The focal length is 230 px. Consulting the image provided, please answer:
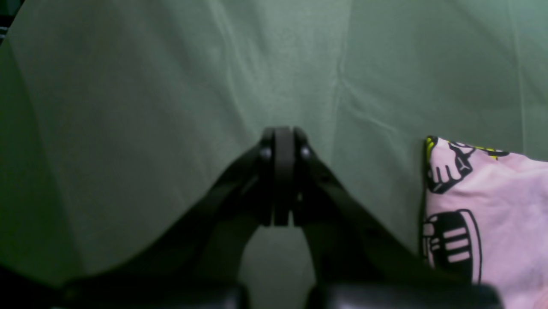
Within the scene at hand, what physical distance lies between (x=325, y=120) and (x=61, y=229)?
0.254 meters

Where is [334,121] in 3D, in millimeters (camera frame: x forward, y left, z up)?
(244, -58, 37)

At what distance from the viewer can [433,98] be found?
0.885ft

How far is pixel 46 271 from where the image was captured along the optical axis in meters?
0.181

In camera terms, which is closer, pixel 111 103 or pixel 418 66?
pixel 111 103

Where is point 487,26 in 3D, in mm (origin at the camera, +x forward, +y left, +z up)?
(305, -280, 174)

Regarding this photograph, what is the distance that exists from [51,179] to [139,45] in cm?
14.2

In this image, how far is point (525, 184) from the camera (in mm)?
234

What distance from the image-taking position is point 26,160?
0.630ft

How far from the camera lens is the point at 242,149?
22.3 cm

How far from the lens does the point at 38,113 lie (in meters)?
0.199

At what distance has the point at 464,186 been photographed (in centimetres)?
22.7

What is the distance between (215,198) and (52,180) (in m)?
0.210

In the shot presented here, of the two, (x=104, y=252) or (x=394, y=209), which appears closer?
(x=104, y=252)

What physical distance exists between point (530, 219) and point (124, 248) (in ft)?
1.257

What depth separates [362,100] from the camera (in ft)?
0.835

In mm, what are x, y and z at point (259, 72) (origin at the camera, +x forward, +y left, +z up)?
(240, 20, 87)

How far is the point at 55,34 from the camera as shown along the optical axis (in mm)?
213

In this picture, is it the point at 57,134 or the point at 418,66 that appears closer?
the point at 57,134

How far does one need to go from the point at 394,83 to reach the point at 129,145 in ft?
0.925

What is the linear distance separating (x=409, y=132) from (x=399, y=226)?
0.102 m
